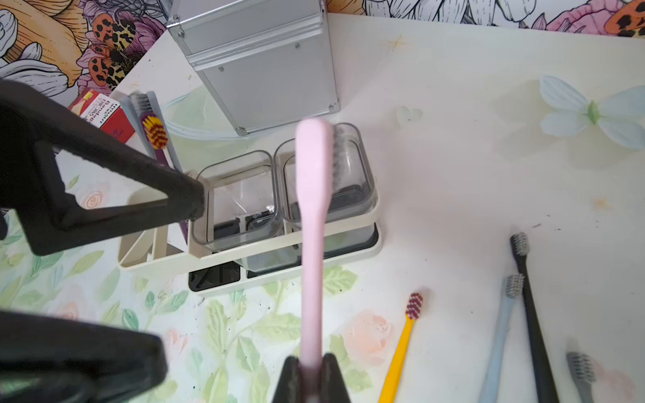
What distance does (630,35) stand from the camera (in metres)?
0.368

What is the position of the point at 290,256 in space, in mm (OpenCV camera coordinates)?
(-35, 55, 286)

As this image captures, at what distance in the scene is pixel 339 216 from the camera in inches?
8.35

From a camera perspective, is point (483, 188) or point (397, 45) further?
point (397, 45)

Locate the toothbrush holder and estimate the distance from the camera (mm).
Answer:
[144,252], 227 mm

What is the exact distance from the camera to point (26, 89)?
9.6 centimetres

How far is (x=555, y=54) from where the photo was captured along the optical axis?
0.359m

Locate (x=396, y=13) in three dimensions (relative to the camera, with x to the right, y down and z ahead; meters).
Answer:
(0.121, -0.290, 0.469)

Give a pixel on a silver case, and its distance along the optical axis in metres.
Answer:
(258,40), 0.299 metres

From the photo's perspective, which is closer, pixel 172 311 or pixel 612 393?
pixel 612 393

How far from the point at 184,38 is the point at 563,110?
0.424 metres

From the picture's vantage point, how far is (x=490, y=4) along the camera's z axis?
404 mm

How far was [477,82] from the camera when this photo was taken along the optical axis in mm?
367

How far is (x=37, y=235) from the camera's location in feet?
0.356

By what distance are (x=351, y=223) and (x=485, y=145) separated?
0.211 m

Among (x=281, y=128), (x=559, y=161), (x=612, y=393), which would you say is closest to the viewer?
(x=612, y=393)

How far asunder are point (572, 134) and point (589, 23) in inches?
6.87

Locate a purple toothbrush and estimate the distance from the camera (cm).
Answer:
[154,133], 19.8 cm

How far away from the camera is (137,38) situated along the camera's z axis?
62.7 cm

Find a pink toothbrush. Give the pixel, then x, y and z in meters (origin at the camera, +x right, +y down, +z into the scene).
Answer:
(311, 230), at (-0.004, 0.009, 0.087)

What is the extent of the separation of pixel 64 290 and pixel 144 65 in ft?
1.451
